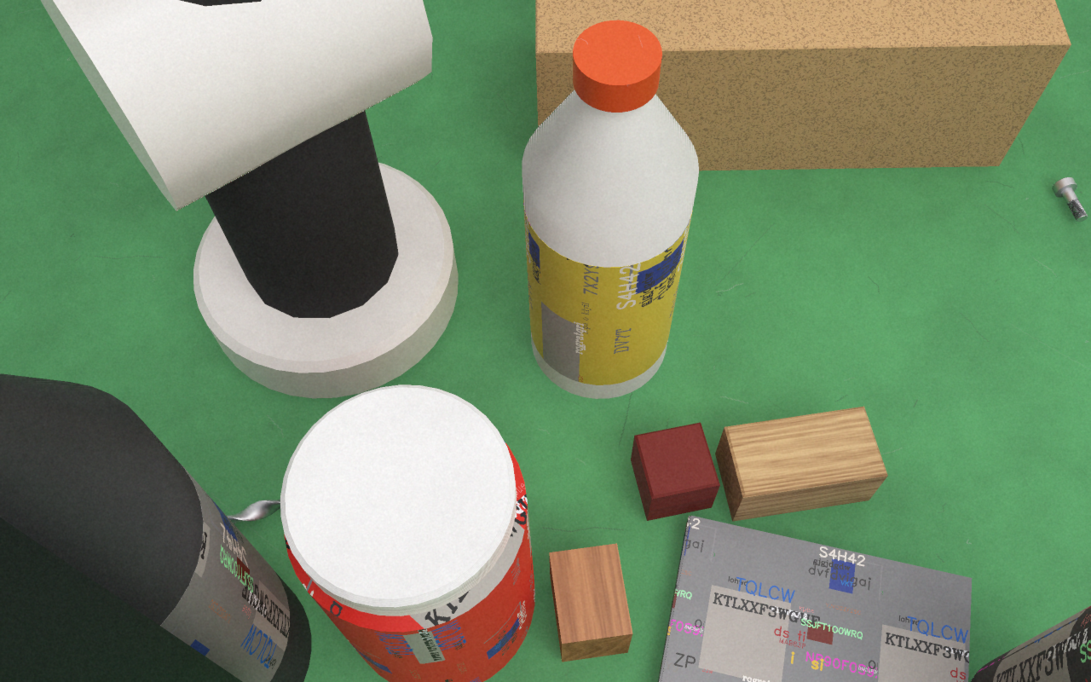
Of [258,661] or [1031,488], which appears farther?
[1031,488]

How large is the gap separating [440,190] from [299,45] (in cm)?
22.6

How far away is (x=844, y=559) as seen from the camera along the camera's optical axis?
0.436 m

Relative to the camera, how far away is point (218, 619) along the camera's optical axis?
1.057 ft

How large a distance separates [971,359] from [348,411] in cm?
32.2

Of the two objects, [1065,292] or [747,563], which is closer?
[747,563]

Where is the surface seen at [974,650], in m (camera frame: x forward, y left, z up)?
(0.427, -0.184, -0.133)

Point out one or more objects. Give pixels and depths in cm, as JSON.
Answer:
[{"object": "bottle", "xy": [607, 217], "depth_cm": 36.5}, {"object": "bolt", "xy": [1070, 197], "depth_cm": 53.4}]

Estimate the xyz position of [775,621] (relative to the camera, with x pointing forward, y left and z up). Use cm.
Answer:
(42.4, -9.8, -11.9)

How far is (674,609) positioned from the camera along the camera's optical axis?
0.427 m

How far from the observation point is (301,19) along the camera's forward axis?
32.6cm

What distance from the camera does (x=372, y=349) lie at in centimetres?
46.5

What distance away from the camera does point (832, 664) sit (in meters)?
0.415

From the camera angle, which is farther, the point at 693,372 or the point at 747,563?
the point at 693,372

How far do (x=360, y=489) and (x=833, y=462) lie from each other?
0.218m

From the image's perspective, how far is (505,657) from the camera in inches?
16.16

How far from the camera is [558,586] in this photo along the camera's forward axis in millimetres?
408

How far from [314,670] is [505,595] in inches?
5.17
